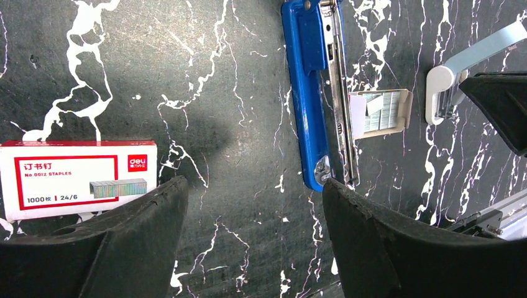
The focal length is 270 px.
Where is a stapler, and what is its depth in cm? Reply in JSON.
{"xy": [312, 18], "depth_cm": 17.2}
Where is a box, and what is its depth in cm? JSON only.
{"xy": [64, 177], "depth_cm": 13.4}
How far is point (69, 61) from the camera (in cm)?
13.6
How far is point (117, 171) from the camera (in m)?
0.14
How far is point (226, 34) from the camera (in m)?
0.17
